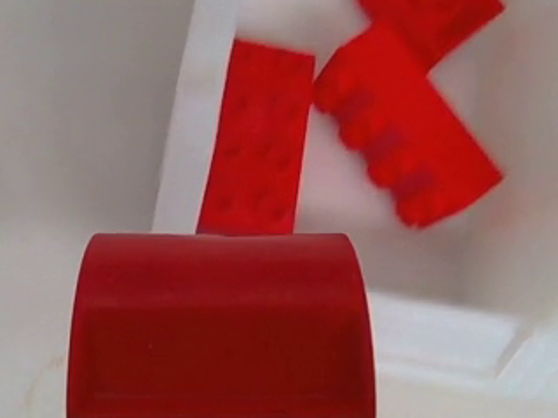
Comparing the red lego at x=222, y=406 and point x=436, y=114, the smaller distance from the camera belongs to the red lego at x=222, y=406.
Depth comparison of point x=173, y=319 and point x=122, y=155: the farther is point x=122, y=155.
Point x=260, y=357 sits 7.1 cm from the camera.
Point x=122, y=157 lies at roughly 22.7 cm from the camera.
